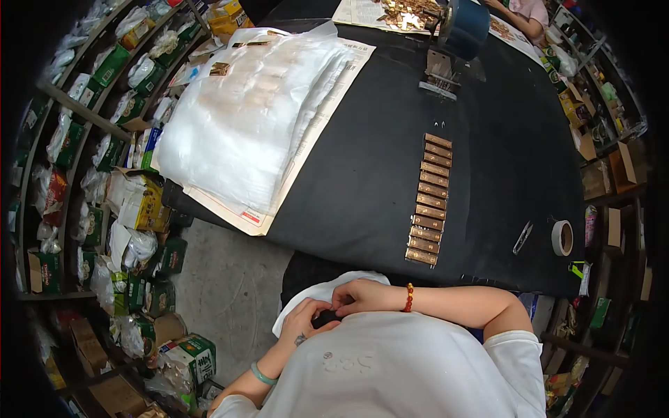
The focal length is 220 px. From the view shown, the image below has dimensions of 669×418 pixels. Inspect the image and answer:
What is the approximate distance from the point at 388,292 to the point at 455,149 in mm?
313

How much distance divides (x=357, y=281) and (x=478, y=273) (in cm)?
24.3

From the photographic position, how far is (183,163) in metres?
0.347

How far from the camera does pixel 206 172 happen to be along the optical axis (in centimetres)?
34.6

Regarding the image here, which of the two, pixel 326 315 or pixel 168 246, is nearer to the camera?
pixel 326 315

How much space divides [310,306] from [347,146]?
28.9cm

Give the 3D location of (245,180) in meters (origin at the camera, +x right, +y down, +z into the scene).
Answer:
(-0.150, -0.064, 0.339)

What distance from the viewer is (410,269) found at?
13.67 inches

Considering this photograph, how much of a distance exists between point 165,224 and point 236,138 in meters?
0.951

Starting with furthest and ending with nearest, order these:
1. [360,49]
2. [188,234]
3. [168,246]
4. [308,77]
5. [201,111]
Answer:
[188,234] > [168,246] > [360,49] > [201,111] > [308,77]

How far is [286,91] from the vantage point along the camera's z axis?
1.009 feet

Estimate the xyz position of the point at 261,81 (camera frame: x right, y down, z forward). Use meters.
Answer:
(-0.130, -0.249, 0.314)

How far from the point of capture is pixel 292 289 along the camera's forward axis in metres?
0.423

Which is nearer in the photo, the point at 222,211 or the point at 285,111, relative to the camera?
the point at 285,111

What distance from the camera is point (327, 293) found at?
0.394 meters

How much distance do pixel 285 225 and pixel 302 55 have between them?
31.9 cm

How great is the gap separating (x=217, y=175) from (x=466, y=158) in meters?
0.493

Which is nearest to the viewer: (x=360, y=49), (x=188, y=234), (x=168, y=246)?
(x=360, y=49)

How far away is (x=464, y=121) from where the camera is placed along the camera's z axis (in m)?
0.384

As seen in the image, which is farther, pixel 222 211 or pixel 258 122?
pixel 222 211

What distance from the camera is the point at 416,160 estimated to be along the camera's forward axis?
0.372m

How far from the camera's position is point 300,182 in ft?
1.248

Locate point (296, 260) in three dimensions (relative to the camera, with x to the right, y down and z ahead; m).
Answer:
(-0.089, 0.099, 0.501)
